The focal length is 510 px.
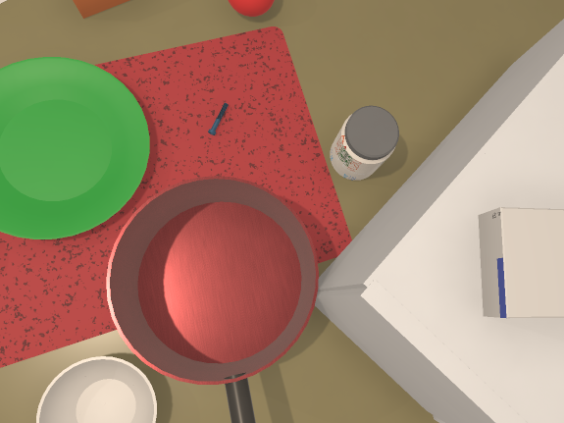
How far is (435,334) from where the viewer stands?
0.315m

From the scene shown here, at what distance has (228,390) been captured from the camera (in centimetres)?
49.5

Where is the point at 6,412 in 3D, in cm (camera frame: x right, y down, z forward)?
(-29.0, 21.3, 58.7)

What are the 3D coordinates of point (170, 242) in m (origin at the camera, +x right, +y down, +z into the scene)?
(-0.129, 0.037, 0.621)

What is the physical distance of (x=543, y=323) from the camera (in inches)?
12.61

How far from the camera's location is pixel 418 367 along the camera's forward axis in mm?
373

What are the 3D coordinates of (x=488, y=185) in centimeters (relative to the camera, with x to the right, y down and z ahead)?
(14.0, -1.8, 33.3)

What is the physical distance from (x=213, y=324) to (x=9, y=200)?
266 millimetres

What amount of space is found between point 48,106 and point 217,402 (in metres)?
0.398

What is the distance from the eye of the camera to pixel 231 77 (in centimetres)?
66.4

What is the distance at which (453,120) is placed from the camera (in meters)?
0.676

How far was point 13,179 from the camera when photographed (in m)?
0.622

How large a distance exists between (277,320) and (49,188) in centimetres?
30.2

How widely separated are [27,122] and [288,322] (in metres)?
0.384

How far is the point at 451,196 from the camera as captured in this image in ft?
1.084

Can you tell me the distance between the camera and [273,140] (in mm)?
654
